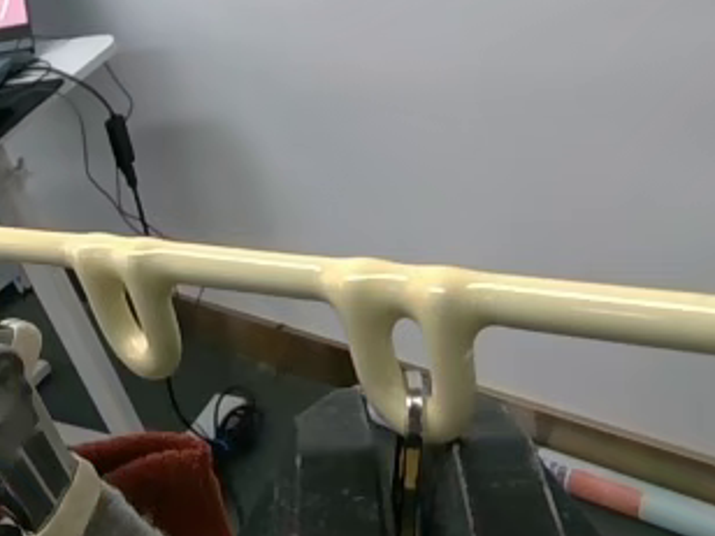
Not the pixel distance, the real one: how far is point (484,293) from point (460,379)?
8 mm.
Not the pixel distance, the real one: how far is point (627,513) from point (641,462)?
62 mm.
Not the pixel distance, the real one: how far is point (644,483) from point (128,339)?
1054 mm.
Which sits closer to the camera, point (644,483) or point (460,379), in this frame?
Point (460,379).
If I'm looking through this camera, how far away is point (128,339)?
102 mm.
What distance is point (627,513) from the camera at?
1060 mm.
